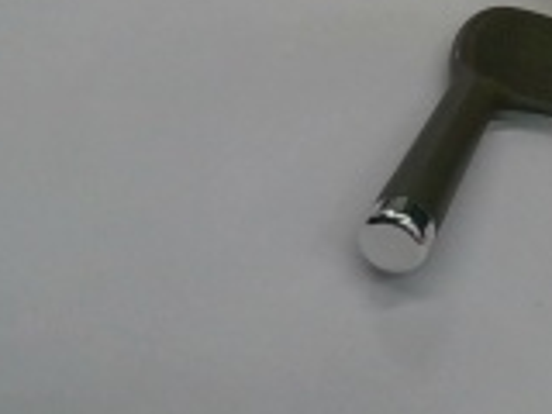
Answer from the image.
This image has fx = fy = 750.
please estimate depth for the spot at pixel [405, 84]
29.8 cm.

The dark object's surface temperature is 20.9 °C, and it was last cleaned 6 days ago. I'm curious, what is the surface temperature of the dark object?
The dark object's surface temperature is 20.9 °C.

Tell me the distance between the camera and the spot at pixel [339, 163].
24.8 cm.

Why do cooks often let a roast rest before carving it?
To keep the juices in

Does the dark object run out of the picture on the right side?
Yes, part of the dark object is cut off by the right edge.

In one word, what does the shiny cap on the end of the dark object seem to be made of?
Metal

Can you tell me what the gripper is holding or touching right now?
Nothing that can be seen

What's the spatial distance between the spot at pixel [339, 163] and the spot at pixel [377, 339]?
7.7 cm.

hey which is further back, the spot at pixel [143, 243] or the spot at [474, 119]
The spot at [474, 119].

